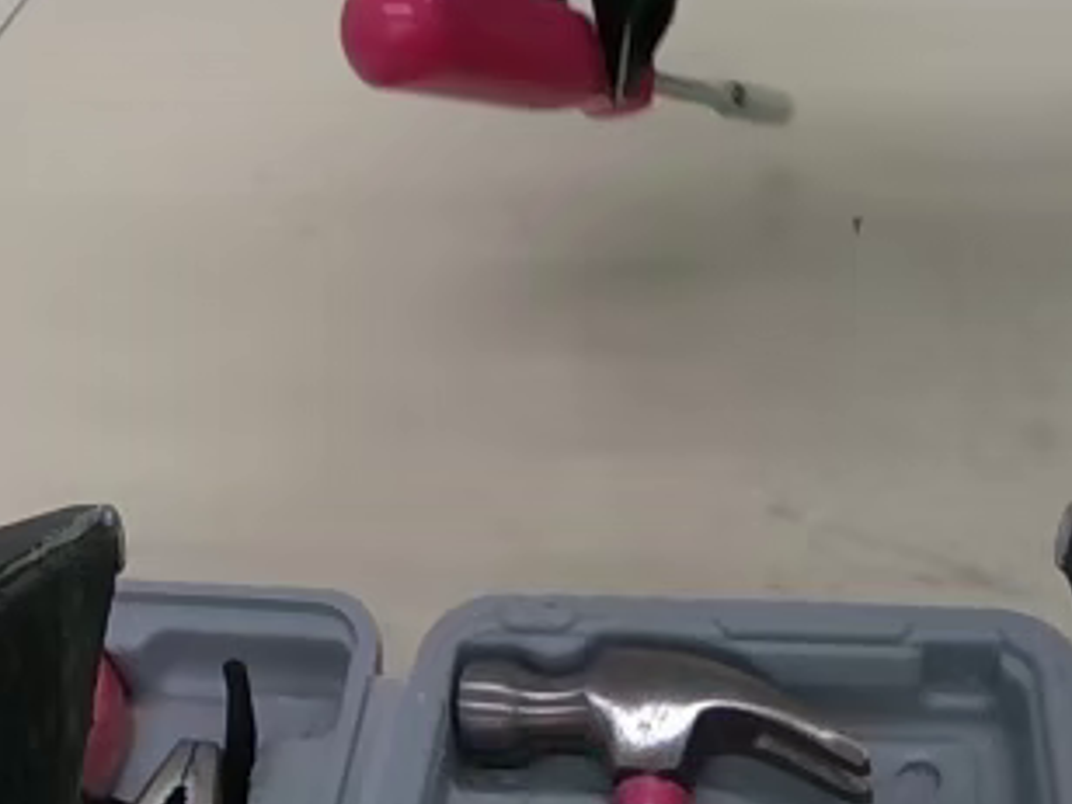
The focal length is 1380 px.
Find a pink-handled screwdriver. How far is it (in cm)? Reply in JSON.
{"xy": [422, 29], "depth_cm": 20.7}
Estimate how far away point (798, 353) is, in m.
0.325
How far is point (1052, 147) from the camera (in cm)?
35.8
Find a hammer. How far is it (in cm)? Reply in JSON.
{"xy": [649, 711], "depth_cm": 24.2}
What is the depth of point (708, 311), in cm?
34.0
